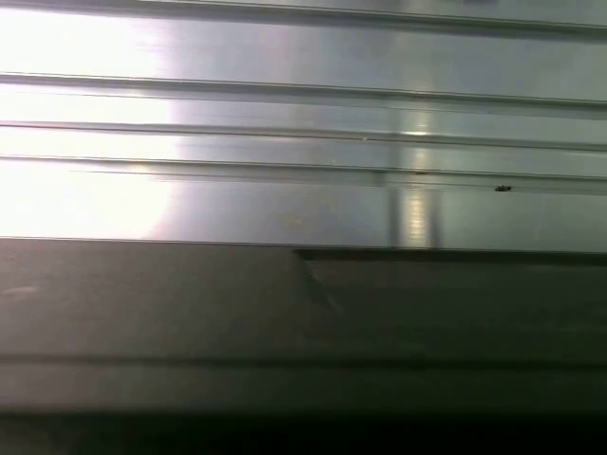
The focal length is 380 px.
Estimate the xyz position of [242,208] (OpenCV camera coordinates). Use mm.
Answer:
(-33, -13, 213)

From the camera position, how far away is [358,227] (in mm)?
222

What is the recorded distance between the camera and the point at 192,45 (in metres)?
0.185

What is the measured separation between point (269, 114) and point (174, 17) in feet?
0.217

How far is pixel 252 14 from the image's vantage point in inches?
7.29

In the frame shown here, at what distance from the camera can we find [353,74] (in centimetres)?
18.9

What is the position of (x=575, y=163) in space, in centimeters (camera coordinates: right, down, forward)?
(14.9, -3.7, 20.3)

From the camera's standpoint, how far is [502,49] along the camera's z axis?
0.628ft

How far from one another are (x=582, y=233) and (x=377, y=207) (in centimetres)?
12.8

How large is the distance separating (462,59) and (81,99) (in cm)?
19.3

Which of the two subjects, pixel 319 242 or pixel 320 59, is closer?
pixel 320 59

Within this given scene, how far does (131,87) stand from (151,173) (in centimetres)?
4.3

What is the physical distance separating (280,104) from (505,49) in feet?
0.393

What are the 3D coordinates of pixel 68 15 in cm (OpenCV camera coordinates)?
(-11.3, -10.5, 18.1)

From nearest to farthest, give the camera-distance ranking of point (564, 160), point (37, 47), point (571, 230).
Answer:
point (37, 47)
point (564, 160)
point (571, 230)

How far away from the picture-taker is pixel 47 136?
0.188 meters

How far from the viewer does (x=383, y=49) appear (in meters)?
0.189

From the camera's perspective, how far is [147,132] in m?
0.191

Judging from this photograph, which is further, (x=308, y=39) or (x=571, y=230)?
(x=571, y=230)

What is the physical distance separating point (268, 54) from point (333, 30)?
35 millimetres

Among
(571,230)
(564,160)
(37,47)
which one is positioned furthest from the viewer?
(571,230)

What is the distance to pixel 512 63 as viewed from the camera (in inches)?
7.56
